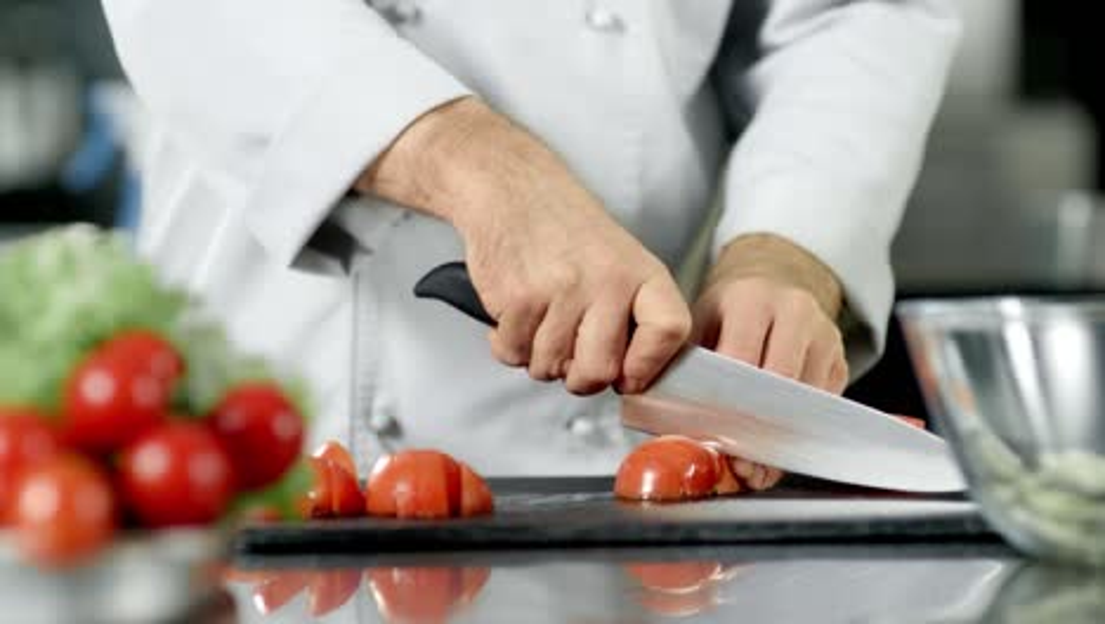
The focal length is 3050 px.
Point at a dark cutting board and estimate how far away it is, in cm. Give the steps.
Pixel: (633, 521)
Endpoints: (237, 542), (973, 507)
Apparent size = sqrt((973 - 237)^2 + (542 - 507)^2) = 737 px
True size: about 37.0 cm
Depth = focal length * true size / apparent size = 3050 * 37.0 / 737 = 153.1 cm
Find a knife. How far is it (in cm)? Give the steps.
Pixel: (759, 414)
Endpoints: (414, 291), (962, 485)
Apparent size = sqrt((962 - 414)^2 + (485 - 291)^2) = 581 px
True size: about 31.4 cm
Depth = focal length * true size / apparent size = 3050 * 31.4 / 581 = 164.8 cm
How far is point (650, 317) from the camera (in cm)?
159.3
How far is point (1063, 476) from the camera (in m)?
1.309
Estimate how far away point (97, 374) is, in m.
1.118
